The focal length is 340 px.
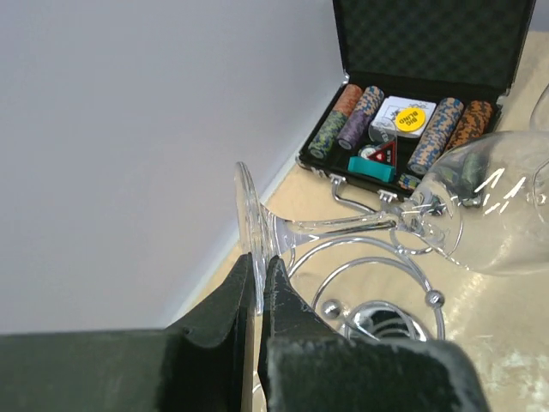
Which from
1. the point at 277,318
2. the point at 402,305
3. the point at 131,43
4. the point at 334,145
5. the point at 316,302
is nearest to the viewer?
the point at 277,318

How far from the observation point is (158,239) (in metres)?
0.57

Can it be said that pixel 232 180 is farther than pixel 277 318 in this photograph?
Yes

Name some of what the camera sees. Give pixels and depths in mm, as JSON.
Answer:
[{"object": "bowl", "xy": [497, 210], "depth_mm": 153}]

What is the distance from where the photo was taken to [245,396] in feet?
0.24

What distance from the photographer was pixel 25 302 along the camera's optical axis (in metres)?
0.46

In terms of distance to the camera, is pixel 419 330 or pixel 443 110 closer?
pixel 419 330

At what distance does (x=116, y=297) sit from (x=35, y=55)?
0.37 m

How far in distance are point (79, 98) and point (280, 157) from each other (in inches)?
15.24

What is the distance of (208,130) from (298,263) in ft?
0.89

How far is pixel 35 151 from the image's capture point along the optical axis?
39.5 cm

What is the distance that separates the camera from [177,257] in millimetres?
617

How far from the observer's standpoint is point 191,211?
598 millimetres

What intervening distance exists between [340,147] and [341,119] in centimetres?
5.3

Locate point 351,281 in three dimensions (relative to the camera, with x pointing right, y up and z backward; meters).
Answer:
(0.114, -0.117, -0.534)

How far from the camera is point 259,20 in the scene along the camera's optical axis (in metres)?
0.54

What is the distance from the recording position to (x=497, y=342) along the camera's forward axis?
421 millimetres

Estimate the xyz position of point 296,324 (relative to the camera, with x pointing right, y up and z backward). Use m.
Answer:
(0.004, -0.026, -0.076)
